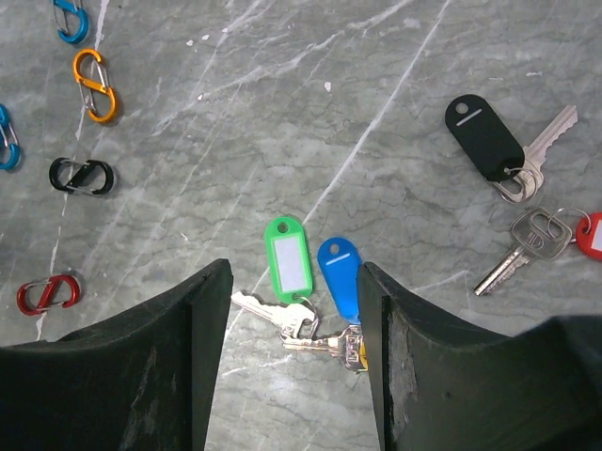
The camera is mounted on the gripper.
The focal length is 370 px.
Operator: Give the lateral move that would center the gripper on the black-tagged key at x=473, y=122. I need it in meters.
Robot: 0.086m to the right.
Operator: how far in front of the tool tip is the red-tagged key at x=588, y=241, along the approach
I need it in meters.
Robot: 0.020m.
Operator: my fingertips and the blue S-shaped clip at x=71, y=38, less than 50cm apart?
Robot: Yes.
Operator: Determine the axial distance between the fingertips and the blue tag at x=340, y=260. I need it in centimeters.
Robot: 2.9cm.
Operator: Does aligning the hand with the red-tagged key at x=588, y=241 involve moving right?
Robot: Yes.
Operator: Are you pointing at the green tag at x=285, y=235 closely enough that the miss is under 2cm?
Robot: No.
